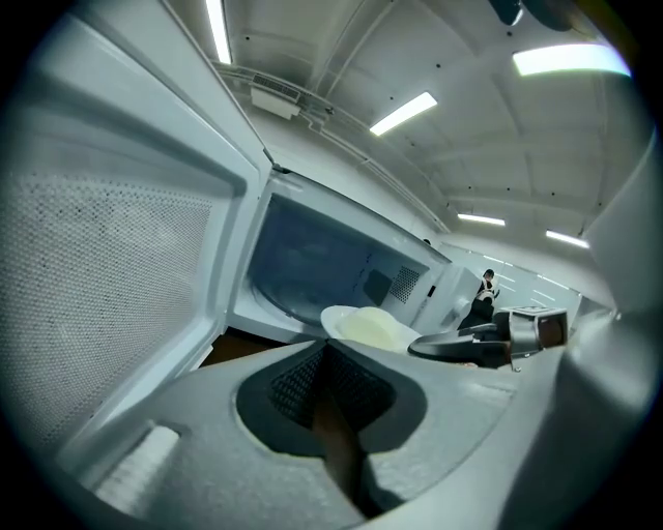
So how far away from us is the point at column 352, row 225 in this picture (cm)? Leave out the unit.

20.3

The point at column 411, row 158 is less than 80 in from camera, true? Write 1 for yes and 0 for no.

0

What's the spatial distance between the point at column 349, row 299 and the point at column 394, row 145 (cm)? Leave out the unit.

394.2

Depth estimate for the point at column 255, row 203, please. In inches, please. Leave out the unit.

6.1

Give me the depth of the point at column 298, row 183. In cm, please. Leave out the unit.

17.7

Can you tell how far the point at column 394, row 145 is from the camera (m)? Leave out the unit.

2.898

